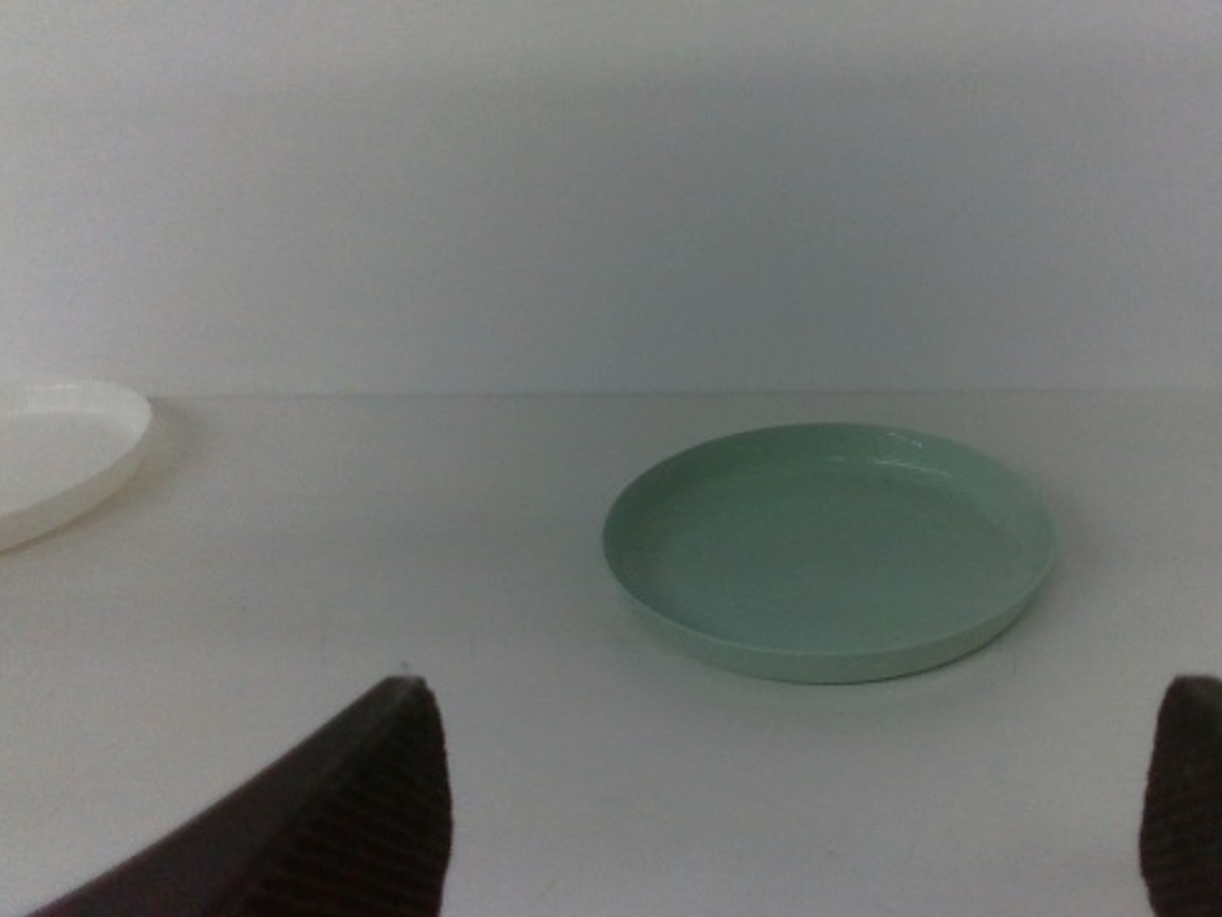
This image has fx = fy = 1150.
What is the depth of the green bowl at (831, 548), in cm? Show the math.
Real size ≈ 18.4 cm
Edge pixels: (604, 552), (1055, 552)
Apparent size = 1055 - 604 = 451 px
Depth = focal length × real size / apparent size = 1150 × 18.4 / 451 = 46.9 cm
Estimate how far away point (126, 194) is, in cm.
62.6
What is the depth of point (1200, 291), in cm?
61.1
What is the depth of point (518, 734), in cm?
39.5
